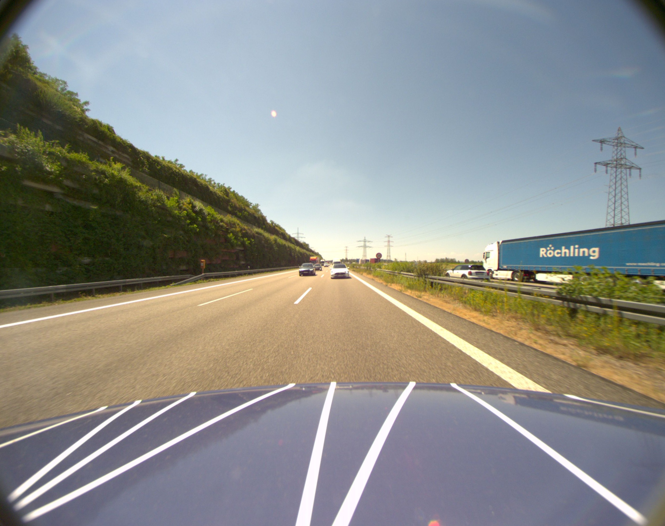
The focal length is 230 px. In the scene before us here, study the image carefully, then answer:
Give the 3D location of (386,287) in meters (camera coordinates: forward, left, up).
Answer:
(14.56, -3.27, -1.38)

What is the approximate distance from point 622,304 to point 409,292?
26.4 ft

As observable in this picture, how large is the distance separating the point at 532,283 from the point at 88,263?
33.8 m

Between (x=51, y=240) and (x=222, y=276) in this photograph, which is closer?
(x=51, y=240)

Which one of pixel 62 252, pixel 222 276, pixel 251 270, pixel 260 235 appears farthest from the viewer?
pixel 260 235

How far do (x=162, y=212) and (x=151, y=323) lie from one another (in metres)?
19.8

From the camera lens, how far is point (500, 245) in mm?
24129

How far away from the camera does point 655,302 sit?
3.94 metres

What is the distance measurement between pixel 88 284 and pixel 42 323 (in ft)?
31.1

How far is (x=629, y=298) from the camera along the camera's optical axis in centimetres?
403

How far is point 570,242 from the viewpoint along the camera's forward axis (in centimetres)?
1678

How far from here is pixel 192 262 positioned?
25.3 metres

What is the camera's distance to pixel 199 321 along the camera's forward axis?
703cm

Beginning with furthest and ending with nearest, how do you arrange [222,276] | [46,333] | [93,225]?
1. [222,276]
2. [93,225]
3. [46,333]

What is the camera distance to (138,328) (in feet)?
20.8

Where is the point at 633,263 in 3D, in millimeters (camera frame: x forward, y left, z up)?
(13222, -16991, 116)

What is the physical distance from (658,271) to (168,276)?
33.6 m

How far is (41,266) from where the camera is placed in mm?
12529

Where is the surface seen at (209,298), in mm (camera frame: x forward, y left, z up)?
(11817, 6299, -1672)

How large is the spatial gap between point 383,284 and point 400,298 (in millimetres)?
6643

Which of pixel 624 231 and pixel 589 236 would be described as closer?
pixel 624 231

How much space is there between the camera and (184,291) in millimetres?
15218

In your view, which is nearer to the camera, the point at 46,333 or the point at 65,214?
the point at 46,333
